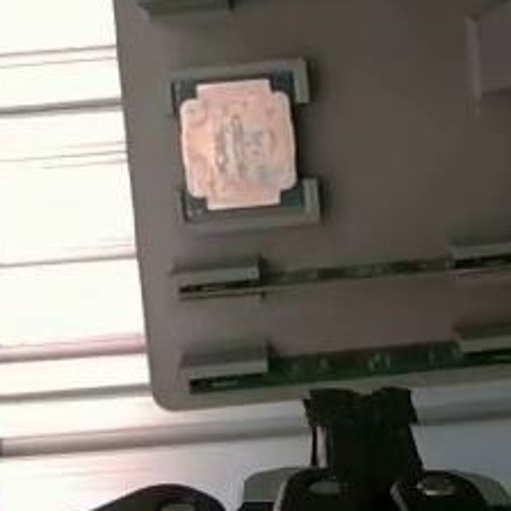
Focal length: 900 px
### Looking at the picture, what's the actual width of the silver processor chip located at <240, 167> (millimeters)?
43 mm

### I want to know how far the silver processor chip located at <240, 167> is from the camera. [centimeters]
35.1 cm

